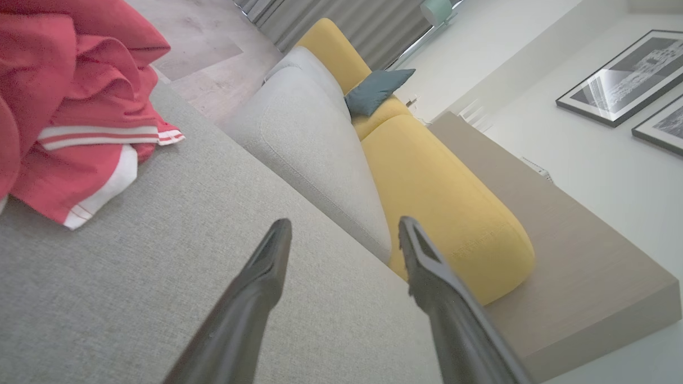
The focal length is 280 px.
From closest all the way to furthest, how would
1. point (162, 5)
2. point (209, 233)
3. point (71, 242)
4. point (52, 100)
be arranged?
point (52, 100) → point (71, 242) → point (209, 233) → point (162, 5)

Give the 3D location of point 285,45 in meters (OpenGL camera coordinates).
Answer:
(-0.686, 1.807, -3.427)

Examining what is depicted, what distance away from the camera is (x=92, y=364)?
143 millimetres

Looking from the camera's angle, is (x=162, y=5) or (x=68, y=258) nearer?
(x=68, y=258)

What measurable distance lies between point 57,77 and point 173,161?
147 millimetres

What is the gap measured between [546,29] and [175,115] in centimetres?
225.4

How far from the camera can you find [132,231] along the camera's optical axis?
207 mm

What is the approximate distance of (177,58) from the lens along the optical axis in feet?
4.110

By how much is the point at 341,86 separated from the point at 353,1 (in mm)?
1282

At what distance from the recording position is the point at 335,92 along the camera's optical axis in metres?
2.011

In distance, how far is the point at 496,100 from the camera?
192.4 centimetres

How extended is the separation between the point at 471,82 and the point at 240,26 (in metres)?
2.159

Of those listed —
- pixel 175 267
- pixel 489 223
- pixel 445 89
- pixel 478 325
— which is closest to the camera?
pixel 478 325

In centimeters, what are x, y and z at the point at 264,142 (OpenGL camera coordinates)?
(-17.3, 11.0, -62.1)

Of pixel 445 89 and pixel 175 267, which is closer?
pixel 175 267

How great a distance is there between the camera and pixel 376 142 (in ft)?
5.150

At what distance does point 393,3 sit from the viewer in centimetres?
328.0

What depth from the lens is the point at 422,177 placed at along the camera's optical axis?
107.1 centimetres

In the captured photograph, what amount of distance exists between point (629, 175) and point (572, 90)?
73.1 centimetres

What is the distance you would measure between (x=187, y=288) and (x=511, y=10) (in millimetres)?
3003

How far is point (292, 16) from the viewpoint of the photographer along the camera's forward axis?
128.96 inches

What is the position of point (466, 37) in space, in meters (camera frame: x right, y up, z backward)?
(1.154, 1.436, -2.546)

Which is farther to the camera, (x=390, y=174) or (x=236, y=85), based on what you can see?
(x=236, y=85)
